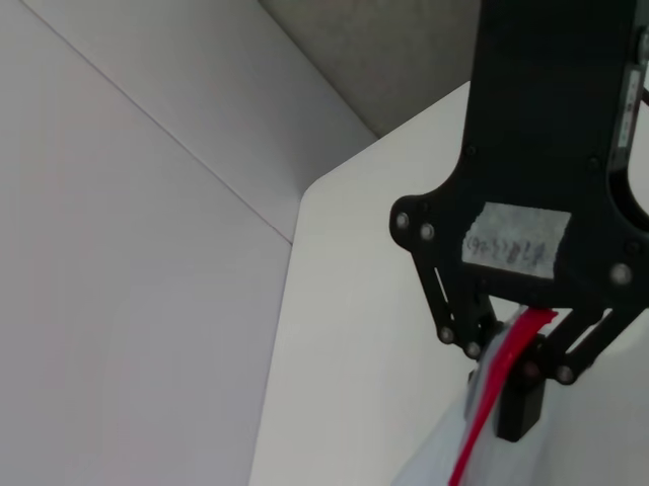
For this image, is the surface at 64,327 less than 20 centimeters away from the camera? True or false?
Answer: False
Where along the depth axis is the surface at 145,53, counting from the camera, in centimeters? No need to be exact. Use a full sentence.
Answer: The estimated depth of the surface at 145,53 from the camera is 59 centimeters.
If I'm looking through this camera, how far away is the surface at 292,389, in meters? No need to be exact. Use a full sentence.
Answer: The camera sees the surface at 292,389 at a depth of 0.51 meters.
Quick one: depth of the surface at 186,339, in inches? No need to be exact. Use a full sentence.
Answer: The surface at 186,339 is at a depth of 20 inches.
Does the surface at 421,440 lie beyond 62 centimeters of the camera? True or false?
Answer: False
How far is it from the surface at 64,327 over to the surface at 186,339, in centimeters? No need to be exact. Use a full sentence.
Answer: The actual distance between the surface at 64,327 and the surface at 186,339 is close to 11 centimeters.
